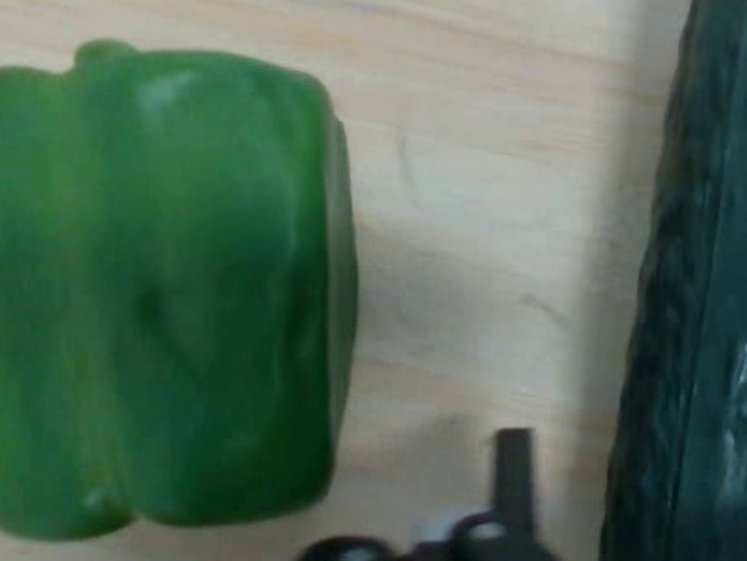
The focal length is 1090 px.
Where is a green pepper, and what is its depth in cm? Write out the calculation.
Position in the image: (150, 260)
Endpoints: (150, 53), (150, 516)
Apparent size = 516 - 53 = 463 px
Real size: about 7.1 cm
Distance from the camera = focal length * real size / apparent size = 1090 * 7.1 / 463 = 16.7 cm
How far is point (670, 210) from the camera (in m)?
0.20
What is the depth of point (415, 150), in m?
0.23
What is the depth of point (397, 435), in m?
0.22
